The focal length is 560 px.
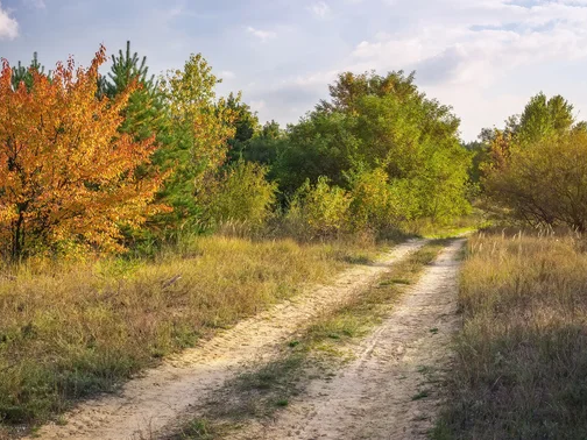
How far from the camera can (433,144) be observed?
1401 inches

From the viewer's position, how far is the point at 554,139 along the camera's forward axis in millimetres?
23935

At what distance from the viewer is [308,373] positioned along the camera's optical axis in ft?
24.2

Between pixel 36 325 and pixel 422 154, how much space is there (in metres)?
28.1

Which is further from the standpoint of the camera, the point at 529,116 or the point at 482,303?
the point at 529,116

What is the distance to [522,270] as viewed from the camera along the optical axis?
507 inches

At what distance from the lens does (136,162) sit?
12941mm

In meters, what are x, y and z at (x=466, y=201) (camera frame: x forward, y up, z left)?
(38.47, 1.22, -11.71)

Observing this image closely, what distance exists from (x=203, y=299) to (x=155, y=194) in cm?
756

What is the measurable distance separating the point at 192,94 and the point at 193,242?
40.4 feet

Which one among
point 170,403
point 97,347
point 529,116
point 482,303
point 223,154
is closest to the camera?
point 170,403

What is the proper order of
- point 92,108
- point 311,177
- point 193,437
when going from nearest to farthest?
point 193,437 < point 92,108 < point 311,177

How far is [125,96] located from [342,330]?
24.6ft

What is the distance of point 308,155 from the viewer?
32331 mm

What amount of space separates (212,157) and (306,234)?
755 cm

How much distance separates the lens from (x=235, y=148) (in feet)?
148

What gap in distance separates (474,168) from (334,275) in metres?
53.5

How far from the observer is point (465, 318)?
986 cm

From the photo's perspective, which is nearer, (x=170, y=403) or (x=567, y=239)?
(x=170, y=403)

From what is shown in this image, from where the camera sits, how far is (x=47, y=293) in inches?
387

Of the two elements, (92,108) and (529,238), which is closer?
(92,108)

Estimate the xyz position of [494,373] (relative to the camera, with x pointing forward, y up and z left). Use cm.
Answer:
(631, -170, -223)

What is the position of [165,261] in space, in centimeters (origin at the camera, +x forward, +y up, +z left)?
(1497, -111, 343)
